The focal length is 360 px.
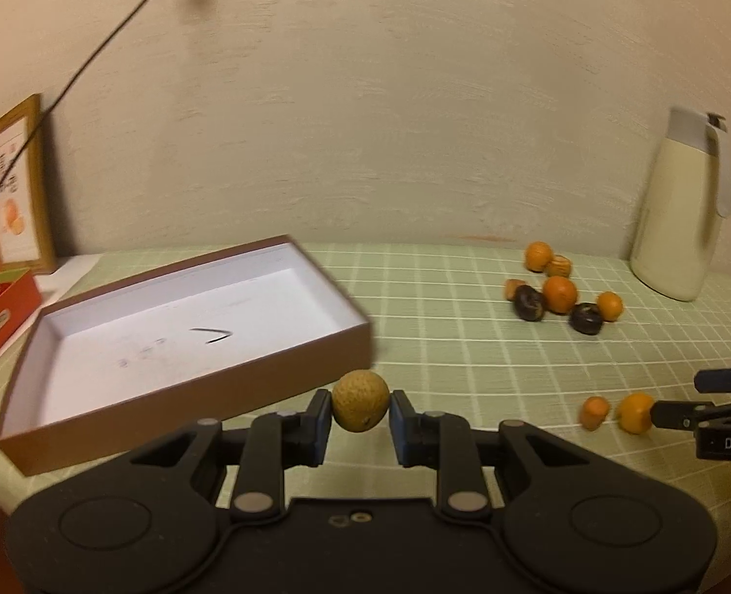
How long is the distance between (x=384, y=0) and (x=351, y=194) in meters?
0.281

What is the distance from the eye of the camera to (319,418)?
0.109 m

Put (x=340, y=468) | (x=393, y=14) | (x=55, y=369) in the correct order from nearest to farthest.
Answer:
(x=340, y=468) < (x=55, y=369) < (x=393, y=14)

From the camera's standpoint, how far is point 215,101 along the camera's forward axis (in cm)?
42.9

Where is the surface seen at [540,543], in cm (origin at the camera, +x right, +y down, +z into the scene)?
(2.9, 4.0, 4.4)

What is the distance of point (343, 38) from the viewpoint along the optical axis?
15.04 inches

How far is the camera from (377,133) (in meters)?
0.448

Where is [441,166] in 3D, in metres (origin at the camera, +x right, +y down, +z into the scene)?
(0.102, -0.177, 0.464)

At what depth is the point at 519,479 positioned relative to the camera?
0.071 meters

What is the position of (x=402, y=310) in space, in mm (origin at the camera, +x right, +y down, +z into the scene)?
(37, 13, 366)

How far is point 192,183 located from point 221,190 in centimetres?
5.2

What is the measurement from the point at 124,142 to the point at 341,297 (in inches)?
18.53

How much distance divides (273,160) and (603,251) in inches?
20.75

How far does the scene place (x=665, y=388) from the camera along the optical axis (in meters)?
0.244

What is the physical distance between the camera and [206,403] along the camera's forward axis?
22.7 cm

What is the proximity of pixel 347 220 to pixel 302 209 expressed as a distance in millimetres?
67

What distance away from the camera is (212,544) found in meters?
0.045

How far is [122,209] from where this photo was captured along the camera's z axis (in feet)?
1.688

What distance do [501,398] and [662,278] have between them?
344mm

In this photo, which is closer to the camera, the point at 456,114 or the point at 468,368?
the point at 468,368

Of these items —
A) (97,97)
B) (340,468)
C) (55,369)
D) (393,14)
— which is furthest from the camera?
(97,97)

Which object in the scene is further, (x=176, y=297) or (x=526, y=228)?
(x=526, y=228)

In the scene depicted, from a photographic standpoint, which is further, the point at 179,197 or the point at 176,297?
the point at 179,197
